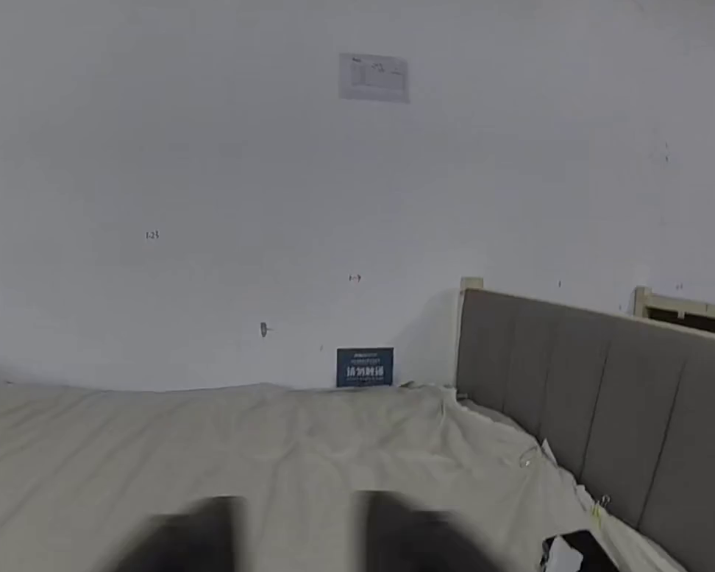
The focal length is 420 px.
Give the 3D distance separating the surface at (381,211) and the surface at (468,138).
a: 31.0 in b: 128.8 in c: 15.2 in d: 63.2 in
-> c
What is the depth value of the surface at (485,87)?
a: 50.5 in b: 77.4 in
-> a
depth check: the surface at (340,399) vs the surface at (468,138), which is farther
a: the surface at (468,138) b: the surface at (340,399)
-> a
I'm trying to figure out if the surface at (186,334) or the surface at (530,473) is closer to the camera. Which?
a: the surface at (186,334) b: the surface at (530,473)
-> b
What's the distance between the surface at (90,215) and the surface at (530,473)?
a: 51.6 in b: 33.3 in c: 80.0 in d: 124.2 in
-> a
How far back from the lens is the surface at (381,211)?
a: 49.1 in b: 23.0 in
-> a
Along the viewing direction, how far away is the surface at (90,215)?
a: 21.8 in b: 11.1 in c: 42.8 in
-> c
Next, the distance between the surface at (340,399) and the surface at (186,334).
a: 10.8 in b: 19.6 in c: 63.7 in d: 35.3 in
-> b
